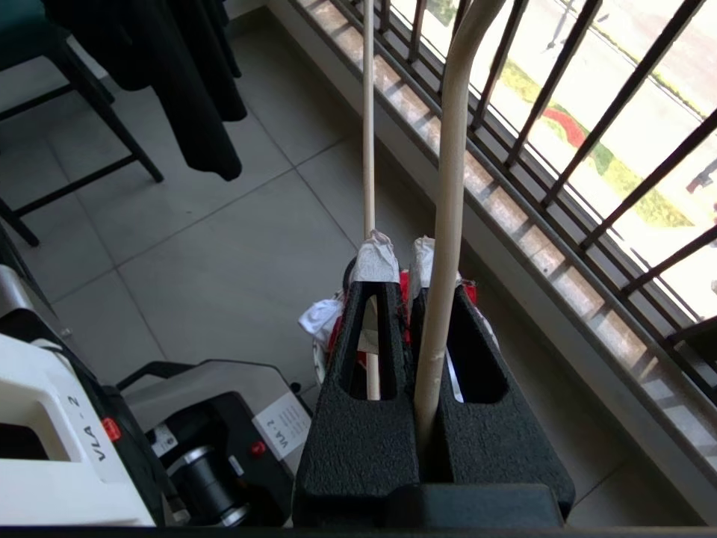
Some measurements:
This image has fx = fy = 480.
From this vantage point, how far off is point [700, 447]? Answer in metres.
Roughly 0.938 metres.
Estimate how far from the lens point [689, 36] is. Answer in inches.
26.1 inches from the camera.
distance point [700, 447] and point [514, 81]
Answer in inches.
About 32.6 inches.
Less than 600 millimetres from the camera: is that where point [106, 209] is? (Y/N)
N
